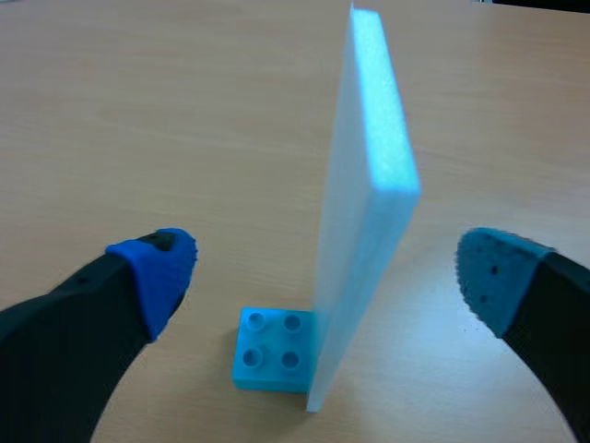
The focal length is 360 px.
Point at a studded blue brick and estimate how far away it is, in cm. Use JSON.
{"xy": [270, 349], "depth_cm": 15.4}
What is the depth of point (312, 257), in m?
0.199
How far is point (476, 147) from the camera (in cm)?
25.2
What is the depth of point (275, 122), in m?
0.257
